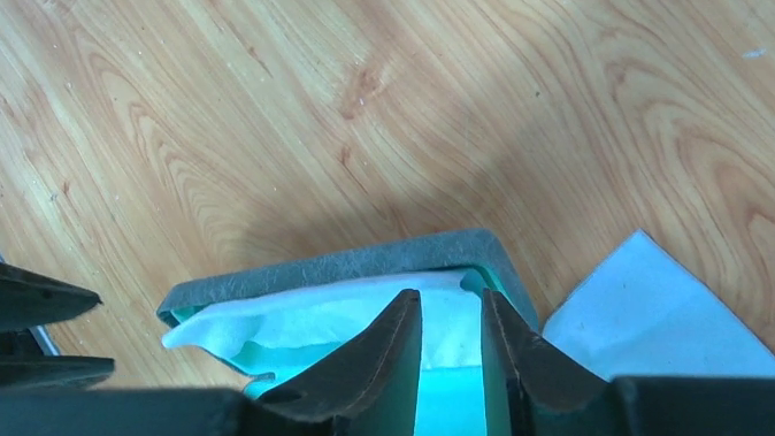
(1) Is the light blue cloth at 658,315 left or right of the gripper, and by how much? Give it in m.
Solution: 0.087 m right
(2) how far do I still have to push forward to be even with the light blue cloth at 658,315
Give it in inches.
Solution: Approx. 0.8 in
